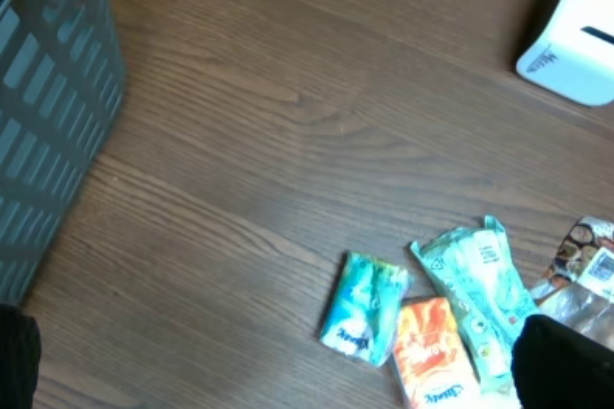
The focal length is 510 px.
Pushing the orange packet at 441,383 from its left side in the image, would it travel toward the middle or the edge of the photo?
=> the edge
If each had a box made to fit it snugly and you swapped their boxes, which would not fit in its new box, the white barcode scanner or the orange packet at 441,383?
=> the white barcode scanner
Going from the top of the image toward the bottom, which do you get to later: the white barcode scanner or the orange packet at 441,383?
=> the orange packet
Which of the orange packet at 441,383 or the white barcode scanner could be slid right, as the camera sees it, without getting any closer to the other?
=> the white barcode scanner
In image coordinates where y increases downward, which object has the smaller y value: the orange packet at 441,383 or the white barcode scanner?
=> the white barcode scanner
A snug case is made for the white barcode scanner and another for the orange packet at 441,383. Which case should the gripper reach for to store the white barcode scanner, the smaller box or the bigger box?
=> the bigger box
